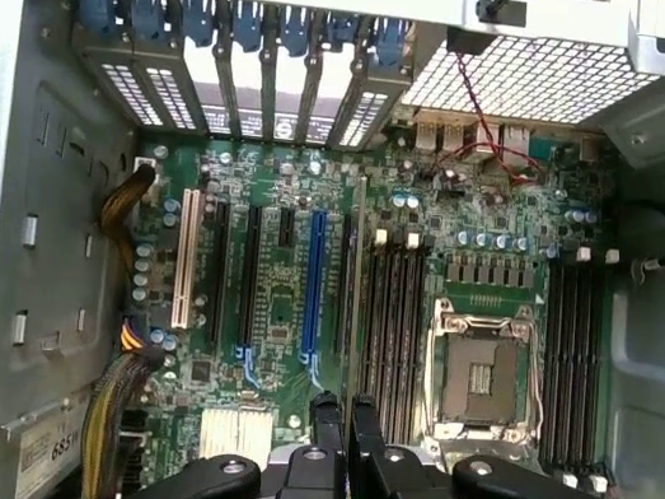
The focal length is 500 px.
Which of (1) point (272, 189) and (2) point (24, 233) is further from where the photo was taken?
(1) point (272, 189)

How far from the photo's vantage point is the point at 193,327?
0.314 meters

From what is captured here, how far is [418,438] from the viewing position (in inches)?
12.73

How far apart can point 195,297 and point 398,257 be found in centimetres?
13.4

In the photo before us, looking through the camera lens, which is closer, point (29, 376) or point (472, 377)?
point (29, 376)

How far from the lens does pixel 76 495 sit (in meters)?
0.260

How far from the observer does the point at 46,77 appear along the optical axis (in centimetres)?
19.4

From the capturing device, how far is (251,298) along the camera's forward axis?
310 millimetres

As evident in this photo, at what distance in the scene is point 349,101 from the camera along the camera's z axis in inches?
10.03

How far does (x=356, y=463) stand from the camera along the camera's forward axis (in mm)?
121

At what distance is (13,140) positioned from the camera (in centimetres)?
17.3

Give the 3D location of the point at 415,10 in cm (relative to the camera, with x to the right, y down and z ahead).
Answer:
(3.0, -8.7, 18.9)

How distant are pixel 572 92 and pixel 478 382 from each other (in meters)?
0.183

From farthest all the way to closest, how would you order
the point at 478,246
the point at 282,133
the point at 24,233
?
the point at 478,246
the point at 282,133
the point at 24,233

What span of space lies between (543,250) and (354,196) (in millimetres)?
135

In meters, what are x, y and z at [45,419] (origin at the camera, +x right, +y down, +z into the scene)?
(-0.130, 0.077, 0.215)

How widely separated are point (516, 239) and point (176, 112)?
0.762ft

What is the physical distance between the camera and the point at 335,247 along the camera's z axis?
331mm

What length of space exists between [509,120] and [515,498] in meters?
0.267

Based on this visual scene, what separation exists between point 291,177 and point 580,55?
173 millimetres

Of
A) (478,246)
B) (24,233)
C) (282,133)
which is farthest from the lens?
(478,246)

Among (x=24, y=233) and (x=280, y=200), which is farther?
(x=280, y=200)

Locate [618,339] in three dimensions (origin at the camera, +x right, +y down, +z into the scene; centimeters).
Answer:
(19.4, 6.1, 34.7)
